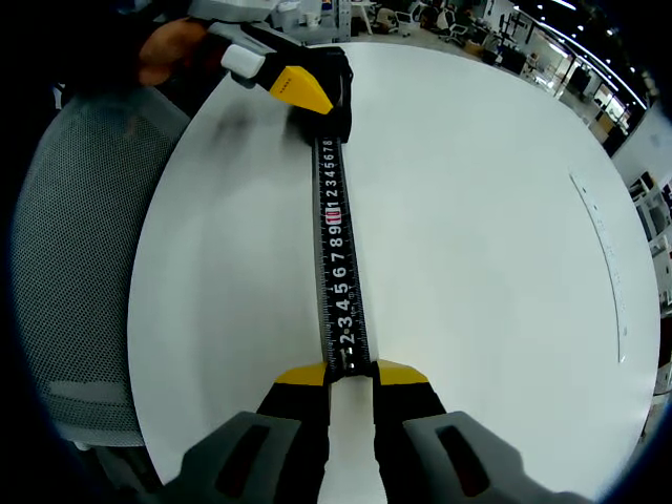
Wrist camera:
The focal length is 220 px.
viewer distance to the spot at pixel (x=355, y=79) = 0.247 m
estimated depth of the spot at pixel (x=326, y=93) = 0.145 m
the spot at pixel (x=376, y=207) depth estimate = 0.164 m
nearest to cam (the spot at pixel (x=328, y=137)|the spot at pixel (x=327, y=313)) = The spot at pixel (x=327, y=313)
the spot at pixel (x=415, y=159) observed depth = 0.183 m
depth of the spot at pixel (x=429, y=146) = 0.190 m
